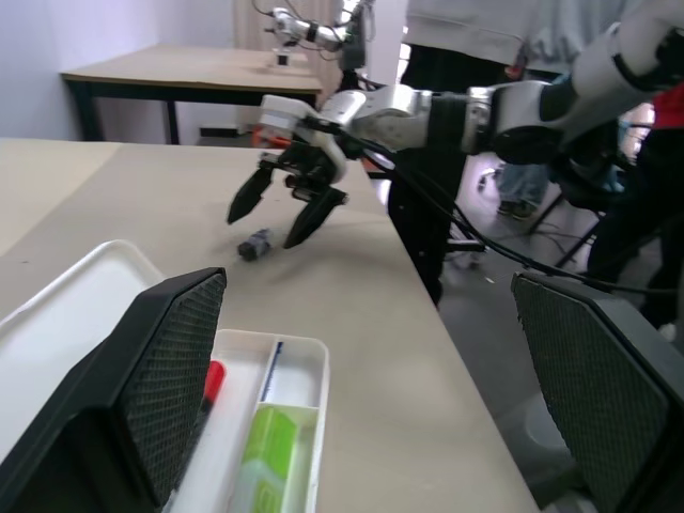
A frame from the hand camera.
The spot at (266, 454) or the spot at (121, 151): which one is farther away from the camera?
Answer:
spot at (121, 151)
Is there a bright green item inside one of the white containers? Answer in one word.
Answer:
Yes
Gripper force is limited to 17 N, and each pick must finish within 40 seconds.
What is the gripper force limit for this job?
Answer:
The gripper force limit is 17 N.
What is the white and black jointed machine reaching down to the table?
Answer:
A robot arm
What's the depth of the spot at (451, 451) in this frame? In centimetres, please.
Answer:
24.6
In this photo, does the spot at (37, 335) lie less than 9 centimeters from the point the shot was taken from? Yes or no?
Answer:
no
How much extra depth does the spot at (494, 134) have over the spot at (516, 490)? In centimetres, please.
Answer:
17.1
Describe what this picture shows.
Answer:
A robot arm with a black two-fingered gripper reaches toward a small dark object on a table, with white trays in front and people standing in the background.
